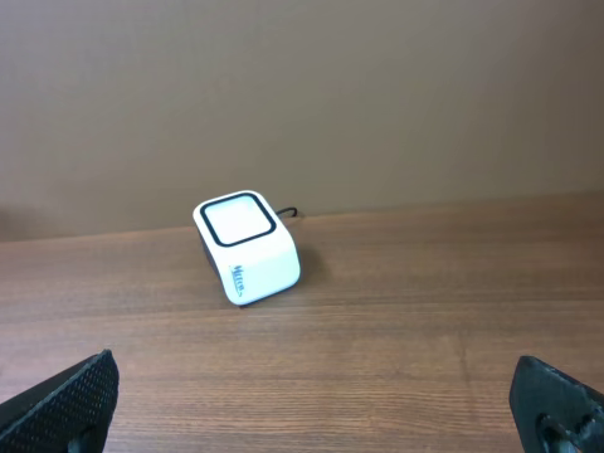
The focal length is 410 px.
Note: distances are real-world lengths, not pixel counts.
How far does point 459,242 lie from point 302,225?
22.6 centimetres

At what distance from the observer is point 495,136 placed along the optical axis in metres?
0.560

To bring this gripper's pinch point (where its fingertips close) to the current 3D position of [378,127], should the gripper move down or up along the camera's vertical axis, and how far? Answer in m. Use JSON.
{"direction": "up", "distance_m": 0.174}

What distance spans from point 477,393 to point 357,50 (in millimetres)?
425

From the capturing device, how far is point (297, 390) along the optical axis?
0.331 m

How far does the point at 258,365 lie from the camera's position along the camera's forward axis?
36.5 centimetres

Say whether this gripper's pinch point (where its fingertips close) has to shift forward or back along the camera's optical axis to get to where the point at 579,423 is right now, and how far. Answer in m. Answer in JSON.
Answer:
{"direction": "back", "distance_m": 0.025}

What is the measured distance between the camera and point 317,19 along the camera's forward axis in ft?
1.699

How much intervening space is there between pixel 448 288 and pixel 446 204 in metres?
0.223

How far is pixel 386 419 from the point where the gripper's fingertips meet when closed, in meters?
0.233

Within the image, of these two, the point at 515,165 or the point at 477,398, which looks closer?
the point at 477,398

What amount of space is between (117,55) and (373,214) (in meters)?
0.426

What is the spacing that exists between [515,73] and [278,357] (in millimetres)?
462

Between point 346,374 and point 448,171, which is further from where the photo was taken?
point 448,171

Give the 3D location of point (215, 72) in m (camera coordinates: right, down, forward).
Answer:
(-0.118, -0.212, 0.562)

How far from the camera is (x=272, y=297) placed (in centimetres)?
45.7

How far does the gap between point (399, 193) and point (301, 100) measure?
200mm

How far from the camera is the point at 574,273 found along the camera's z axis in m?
0.416

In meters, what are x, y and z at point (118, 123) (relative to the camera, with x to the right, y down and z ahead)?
(-0.272, -0.153, 0.613)

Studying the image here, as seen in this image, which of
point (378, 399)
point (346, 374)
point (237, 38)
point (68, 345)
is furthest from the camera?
point (237, 38)

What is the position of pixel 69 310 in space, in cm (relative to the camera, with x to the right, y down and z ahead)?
(-27.9, 10.1, 49.7)

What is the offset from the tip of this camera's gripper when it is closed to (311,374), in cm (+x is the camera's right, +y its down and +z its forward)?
(0.6, 9.1, 25.1)

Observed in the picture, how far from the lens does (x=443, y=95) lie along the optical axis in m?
0.542

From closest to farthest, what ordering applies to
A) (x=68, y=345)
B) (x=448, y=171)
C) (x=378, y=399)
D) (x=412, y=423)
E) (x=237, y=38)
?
(x=412, y=423) → (x=378, y=399) → (x=68, y=345) → (x=237, y=38) → (x=448, y=171)

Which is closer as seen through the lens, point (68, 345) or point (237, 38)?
point (68, 345)

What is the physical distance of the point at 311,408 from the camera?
314 mm

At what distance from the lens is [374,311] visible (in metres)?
0.409
